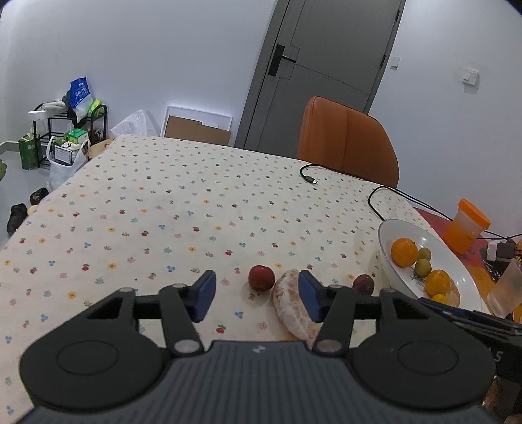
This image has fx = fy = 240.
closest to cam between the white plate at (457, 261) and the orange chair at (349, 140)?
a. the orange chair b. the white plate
b.

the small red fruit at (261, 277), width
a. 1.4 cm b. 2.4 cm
b.

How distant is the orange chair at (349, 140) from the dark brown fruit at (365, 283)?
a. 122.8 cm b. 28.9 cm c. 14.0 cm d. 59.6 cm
d.

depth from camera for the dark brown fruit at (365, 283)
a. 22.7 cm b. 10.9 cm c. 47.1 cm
a.

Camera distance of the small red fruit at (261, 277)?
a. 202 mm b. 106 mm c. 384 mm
a.

